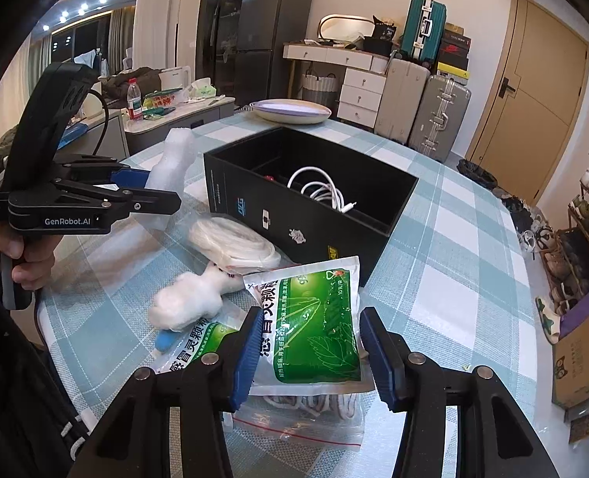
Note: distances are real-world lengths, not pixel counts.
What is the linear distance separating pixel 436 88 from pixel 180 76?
1.706 meters

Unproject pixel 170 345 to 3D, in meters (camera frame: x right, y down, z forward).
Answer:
(-0.087, 0.070, 0.137)

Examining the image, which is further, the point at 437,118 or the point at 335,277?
the point at 437,118

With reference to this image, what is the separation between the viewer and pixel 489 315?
18.3cm

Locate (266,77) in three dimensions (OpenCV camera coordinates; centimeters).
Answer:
(-30.3, -157.9, 194.1)

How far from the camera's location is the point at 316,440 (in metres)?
0.107

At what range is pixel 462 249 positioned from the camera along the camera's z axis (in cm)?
25.6

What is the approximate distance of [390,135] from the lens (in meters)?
1.723

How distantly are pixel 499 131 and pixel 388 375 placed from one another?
2.500 meters

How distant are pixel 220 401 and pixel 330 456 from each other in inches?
4.19

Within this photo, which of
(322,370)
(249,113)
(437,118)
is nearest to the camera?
(322,370)

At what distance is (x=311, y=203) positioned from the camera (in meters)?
0.162

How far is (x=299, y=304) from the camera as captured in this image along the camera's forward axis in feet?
0.390

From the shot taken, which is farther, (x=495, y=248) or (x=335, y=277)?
(x=495, y=248)

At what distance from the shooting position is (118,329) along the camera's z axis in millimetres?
145

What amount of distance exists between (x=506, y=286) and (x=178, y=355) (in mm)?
363

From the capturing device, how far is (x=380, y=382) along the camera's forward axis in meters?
0.070

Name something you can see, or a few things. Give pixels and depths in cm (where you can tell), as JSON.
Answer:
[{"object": "white plush toy", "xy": [188, 297], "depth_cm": 13.5}, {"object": "clear zip bag", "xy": [301, 421]}, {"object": "checked bench", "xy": [457, 297], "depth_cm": 20.0}]
